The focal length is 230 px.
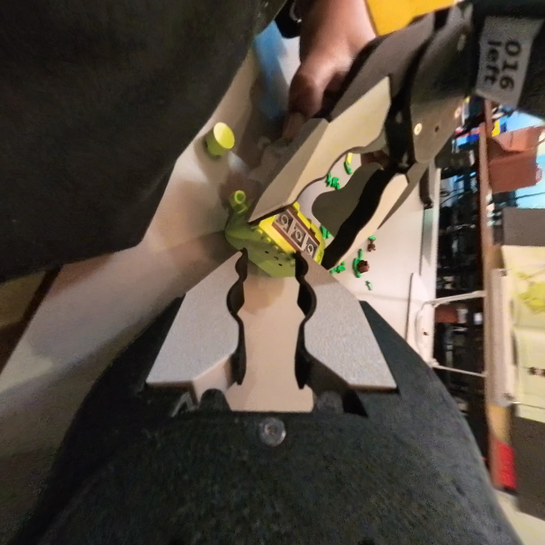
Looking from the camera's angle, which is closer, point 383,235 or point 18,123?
point 18,123

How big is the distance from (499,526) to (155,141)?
0.435 feet

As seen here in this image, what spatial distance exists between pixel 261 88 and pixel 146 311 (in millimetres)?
199

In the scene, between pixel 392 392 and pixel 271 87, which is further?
pixel 271 87

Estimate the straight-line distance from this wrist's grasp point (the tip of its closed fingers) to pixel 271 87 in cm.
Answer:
15.7

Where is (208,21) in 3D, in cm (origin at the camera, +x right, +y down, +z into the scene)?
(-2.5, -9.6, 8.7)

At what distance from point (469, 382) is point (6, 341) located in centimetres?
247.1

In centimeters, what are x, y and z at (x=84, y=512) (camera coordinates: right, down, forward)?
(-3.2, 4.1, 3.9)

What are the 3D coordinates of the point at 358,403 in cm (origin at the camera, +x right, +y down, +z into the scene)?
(2.3, 3.5, 6.2)

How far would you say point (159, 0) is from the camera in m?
0.069

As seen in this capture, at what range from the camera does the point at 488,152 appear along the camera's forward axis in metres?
1.818

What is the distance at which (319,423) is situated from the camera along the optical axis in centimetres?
5.1

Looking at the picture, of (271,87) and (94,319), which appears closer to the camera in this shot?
(94,319)

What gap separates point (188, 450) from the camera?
0.154ft

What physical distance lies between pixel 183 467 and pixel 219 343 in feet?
0.110

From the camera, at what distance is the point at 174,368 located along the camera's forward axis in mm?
67

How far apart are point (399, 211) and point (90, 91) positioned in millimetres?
497

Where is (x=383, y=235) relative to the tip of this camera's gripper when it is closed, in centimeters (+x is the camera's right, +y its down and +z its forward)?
(18.9, -4.8, 23.5)

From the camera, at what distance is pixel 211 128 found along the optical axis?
0.520 ft

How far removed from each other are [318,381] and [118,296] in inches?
4.14

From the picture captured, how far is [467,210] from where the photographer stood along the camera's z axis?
188.2cm

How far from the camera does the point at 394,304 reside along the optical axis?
415mm

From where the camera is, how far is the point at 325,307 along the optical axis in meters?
0.089

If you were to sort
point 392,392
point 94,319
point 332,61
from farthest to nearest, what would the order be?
point 332,61, point 94,319, point 392,392

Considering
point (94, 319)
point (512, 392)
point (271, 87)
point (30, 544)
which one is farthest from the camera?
point (512, 392)

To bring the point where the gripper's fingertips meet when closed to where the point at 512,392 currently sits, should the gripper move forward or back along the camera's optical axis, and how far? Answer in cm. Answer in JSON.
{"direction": "forward", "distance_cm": 17.8}

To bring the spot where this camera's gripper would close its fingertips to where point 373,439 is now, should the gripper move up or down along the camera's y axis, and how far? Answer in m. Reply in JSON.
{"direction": "down", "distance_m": 0.050}
